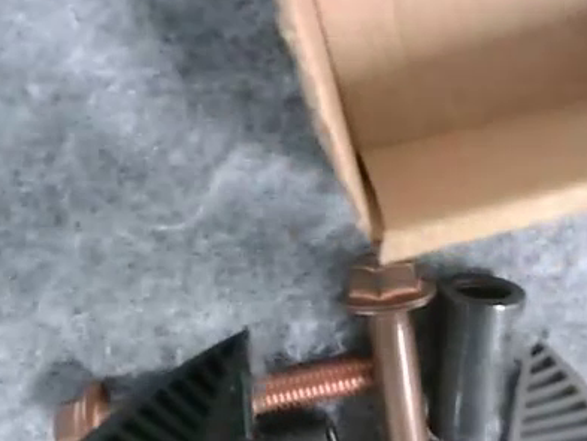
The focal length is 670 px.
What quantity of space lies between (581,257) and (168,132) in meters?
0.093

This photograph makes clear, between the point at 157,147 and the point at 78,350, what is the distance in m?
0.053

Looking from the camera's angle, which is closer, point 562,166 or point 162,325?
point 562,166

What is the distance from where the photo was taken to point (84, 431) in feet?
0.492

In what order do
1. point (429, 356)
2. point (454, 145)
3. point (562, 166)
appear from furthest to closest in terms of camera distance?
point (429, 356), point (454, 145), point (562, 166)

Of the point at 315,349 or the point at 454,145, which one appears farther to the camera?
the point at 315,349

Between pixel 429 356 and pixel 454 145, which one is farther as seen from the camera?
pixel 429 356

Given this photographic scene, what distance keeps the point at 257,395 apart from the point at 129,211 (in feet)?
0.167

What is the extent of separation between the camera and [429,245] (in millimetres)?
96

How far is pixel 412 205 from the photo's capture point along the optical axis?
0.103 meters

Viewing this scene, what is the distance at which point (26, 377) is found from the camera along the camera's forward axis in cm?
15.9

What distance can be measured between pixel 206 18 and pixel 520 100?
6.6 centimetres

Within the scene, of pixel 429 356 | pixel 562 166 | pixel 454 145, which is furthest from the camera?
pixel 429 356

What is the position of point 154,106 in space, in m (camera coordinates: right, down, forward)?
(-0.029, -0.024, 0.142)

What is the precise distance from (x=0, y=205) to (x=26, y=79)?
0.093ft

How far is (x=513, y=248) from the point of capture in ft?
0.483

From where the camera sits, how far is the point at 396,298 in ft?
0.456

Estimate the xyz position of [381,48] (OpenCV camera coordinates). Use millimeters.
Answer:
(18, -34, 138)

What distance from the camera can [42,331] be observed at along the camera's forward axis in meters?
0.156

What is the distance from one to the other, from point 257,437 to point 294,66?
84 millimetres

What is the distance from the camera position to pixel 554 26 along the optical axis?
0.446 feet

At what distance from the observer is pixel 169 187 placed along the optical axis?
146 millimetres

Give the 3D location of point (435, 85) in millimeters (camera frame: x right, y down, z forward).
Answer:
(29, -27, 139)
